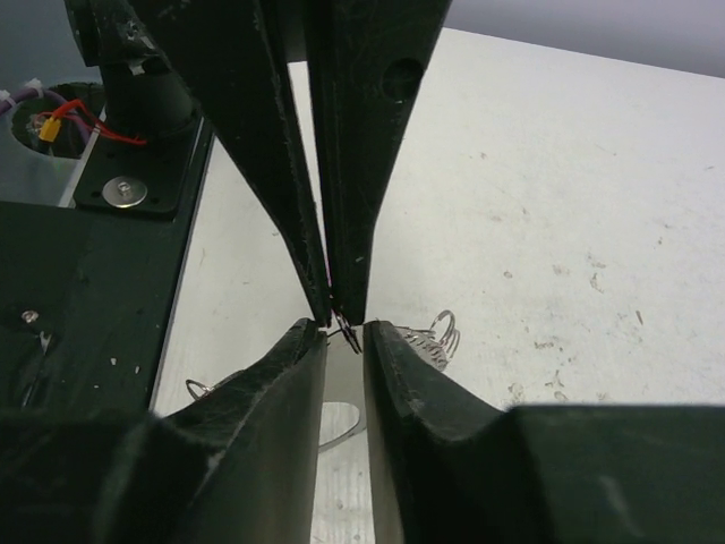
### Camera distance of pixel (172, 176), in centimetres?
36.6 centimetres

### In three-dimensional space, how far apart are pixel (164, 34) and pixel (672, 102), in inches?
27.1 inches

